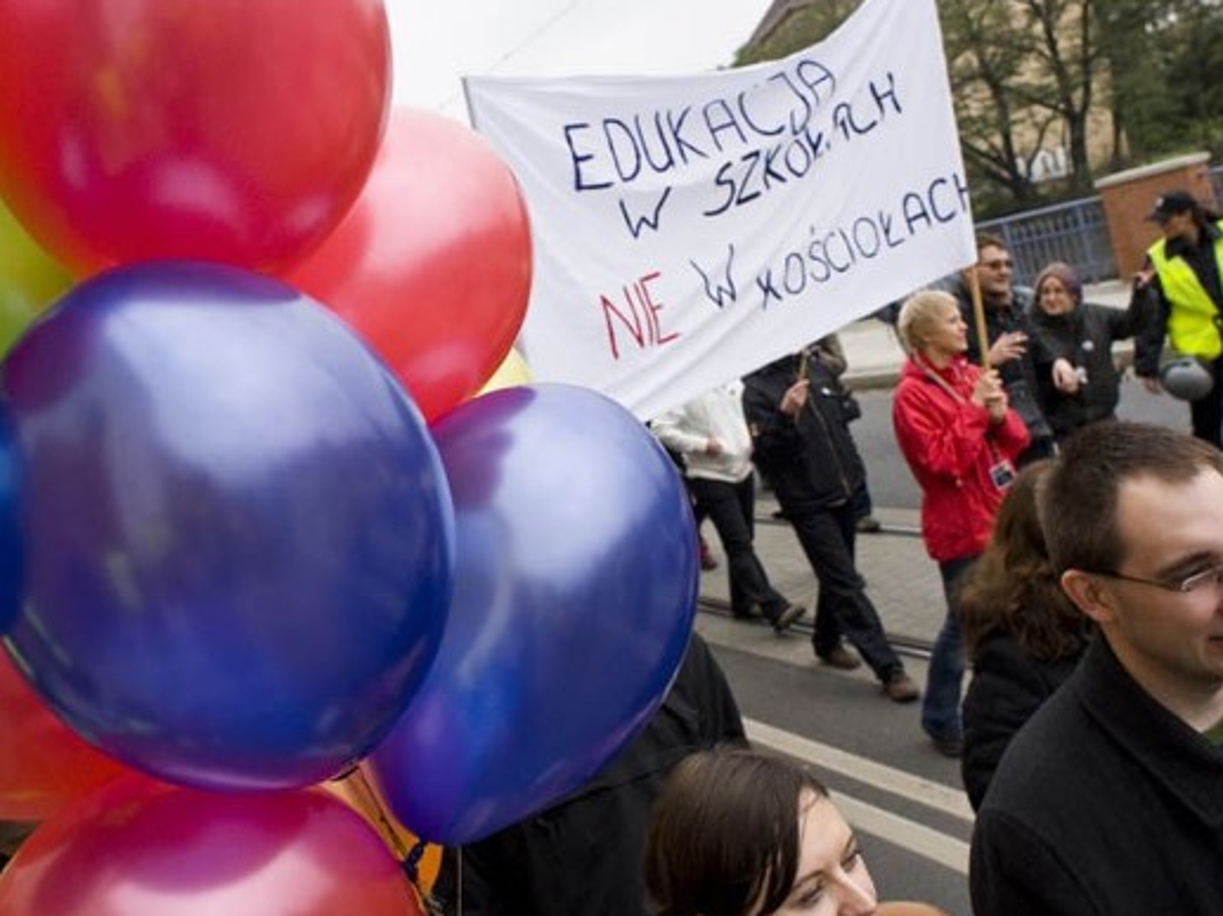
The red balloon at (171, 43) is at a depth of 27 inches.
In the comparison between the eyeglasses and the blue balloon at (211, 529), the closer to the camera is the blue balloon.
The blue balloon at (211, 529) is approximately 9 inches in width.
